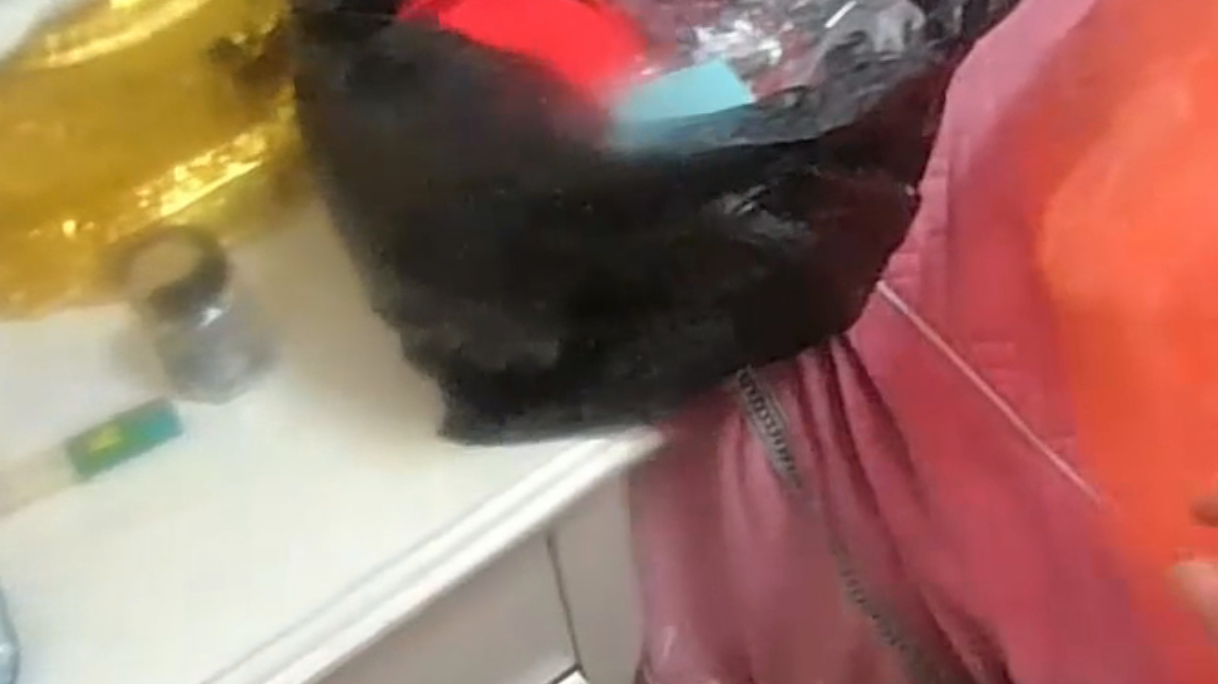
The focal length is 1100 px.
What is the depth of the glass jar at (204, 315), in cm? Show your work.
Opposite edges: (153, 233), (231, 399)
Physical size ≈ 8.6 cm
Size in pixels = √((231 − 153)² + (399 − 233)²) = 183 px
Distance from the camera = focal length × physical size ÷ size in pixels = 1100 × 8.6 ÷ 183 = 51.7 cm
